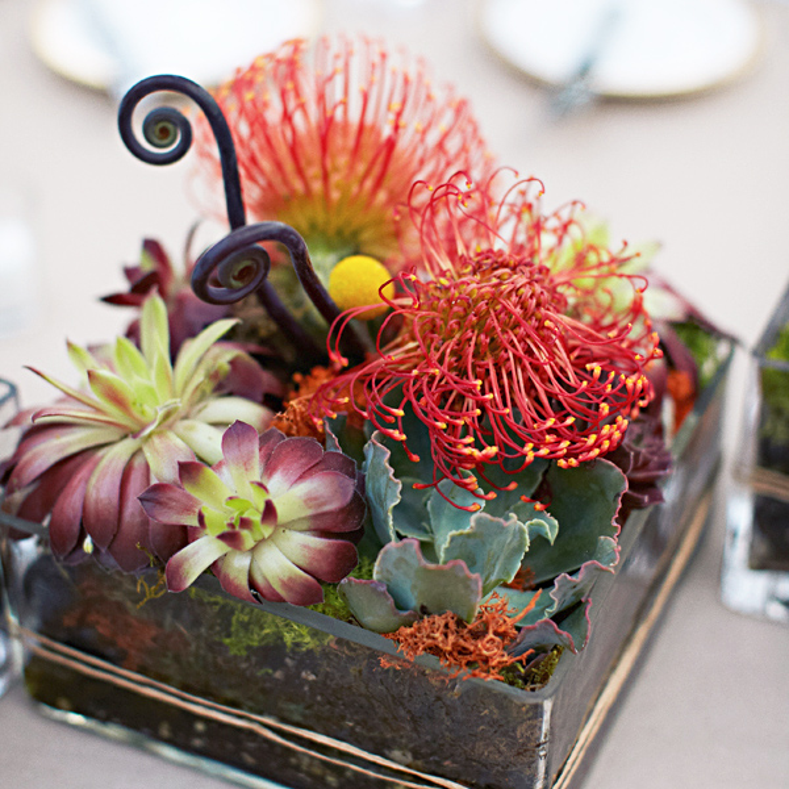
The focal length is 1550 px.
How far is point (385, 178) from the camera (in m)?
0.601
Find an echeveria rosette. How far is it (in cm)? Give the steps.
Pixel: (264, 517)
Edge pixels: (151, 517), (362, 514)
Size in pixels = sqrt((362 - 151)^2 + (517 - 514)^2) = 211 px
Real size: about 6.7 cm
Distance from the camera = focal length * real size / size in pixels = 1550 * 6.7 / 211 = 49.2 cm
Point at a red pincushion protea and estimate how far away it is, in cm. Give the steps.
Pixel: (505, 339)
Edge pixels: (316, 410), (645, 284)
Size in pixels = sqrt((645 - 316)^2 + (410 - 284)^2) = 352 px
Real size: about 12.0 cm
Distance from the camera = focal length * real size / size in pixels = 1550 * 12.0 / 352 = 52.8 cm
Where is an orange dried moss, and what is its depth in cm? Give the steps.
Pixel: (467, 639)
Edge pixels: (385, 637), (517, 634)
Size in pixels = sqrt((517 - 385)^2 + (637 - 634)^2) = 132 px
Real size: about 4.1 cm
Distance from the camera = focal length * real size / size in pixels = 1550 * 4.1 / 132 = 48.1 cm
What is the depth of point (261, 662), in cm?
52.2
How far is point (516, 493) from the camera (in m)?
0.529
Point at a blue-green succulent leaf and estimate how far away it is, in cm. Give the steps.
Pixel: (577, 517)
Edge pixels: (539, 583), (606, 460)
Size in pixels = sqrt((606 - 539)^2 + (583 - 460)^2) = 140 px
Real size: about 4.7 cm
Distance from the camera = focal length * real size / size in pixels = 1550 * 4.7 / 140 = 52.0 cm
